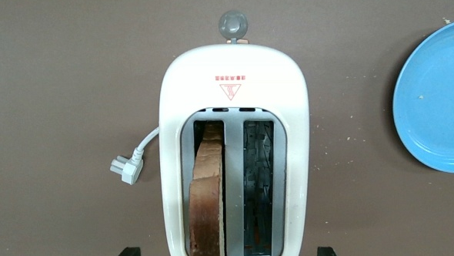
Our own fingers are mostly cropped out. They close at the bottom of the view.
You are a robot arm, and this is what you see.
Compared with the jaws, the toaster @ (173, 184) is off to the left.
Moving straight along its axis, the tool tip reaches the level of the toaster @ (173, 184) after 9 cm.
